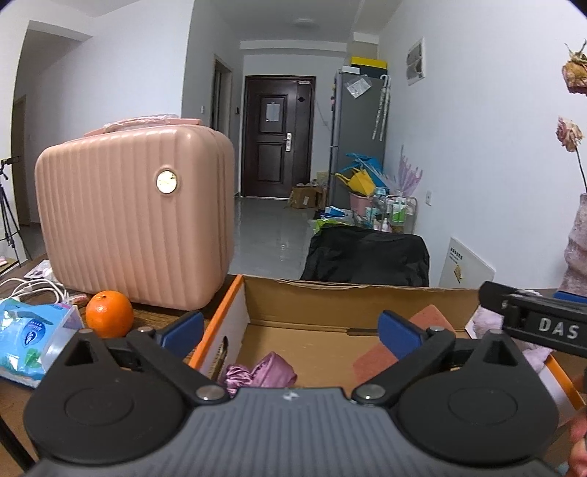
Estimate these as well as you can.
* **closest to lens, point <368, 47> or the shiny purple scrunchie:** The shiny purple scrunchie.
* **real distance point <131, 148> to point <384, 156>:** 2752 millimetres.
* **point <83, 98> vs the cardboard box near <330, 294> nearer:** The cardboard box near <330, 294>.
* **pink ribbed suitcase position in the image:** <136, 217>
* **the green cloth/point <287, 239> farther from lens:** Not in this picture.
